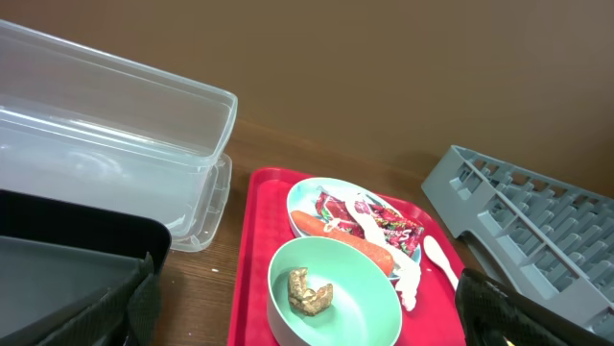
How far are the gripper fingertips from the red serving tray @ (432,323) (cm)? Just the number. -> 29.9
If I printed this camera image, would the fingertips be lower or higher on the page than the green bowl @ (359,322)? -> higher
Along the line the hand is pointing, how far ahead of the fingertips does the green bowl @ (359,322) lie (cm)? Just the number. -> 13.0
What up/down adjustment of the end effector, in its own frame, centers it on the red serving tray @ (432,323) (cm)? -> down: 21.6
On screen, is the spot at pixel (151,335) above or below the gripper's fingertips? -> below
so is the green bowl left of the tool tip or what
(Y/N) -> N
